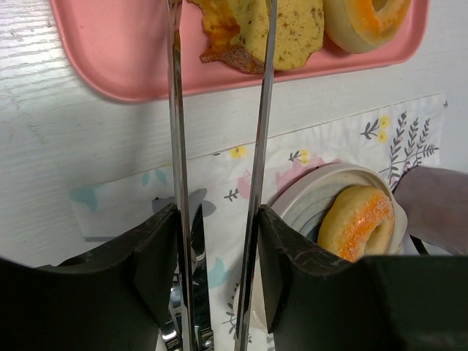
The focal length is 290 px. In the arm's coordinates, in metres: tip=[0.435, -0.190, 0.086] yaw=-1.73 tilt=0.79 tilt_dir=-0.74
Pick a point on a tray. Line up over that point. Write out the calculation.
Tray: at (112, 38)
Where the gripper would land: (176, 181)
Error right in the picture ≈ -0.036 m
Error up in the picture ≈ 0.090 m
Picture right, in the arm's axes = (cos(yaw), sin(yaw)) = (cos(-1.73), sin(-1.73)) = (-0.159, -0.987)
Picture up, in the arm's axes = (-sin(yaw), cos(yaw)) = (0.987, -0.159)
Move = error right · picture right + error up · picture up = -0.036 · (-0.159, -0.987) + 0.090 · (0.987, -0.159) = (0.095, 0.021) m
New position = tip + move = (0.435, -0.190) + (0.095, 0.021) = (0.530, -0.169) m
Length of the move = √(0.095² + 0.021²) = 0.097 m
Lined up already (within 0.02 m)? 0.097 ≥ 0.02, so no
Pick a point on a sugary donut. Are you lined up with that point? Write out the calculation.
Sugary donut: at (356, 228)
Where the gripper would land: (176, 181)
Error right in the picture ≈ 0.146 m
Error up in the picture ≈ -0.052 m
Picture right, in the arm's axes = (cos(yaw), sin(yaw)) = (cos(-1.73), sin(-1.73)) = (-0.159, -0.987)
Picture up, in the arm's axes = (-sin(yaw), cos(yaw)) = (0.987, -0.159)
Move = error right · picture right + error up · picture up = 0.146 · (-0.159, -0.987) + (-0.052) · (0.987, -0.159) = (-0.075, -0.136) m
New position = tip + move = (0.435, -0.190) + (-0.075, -0.136) = (0.360, -0.326) m
Length of the move = √((-0.075)² + (-0.136)²) = 0.155 m
Lined up (within 0.02 m)? 0.155 ≥ 0.02, so no
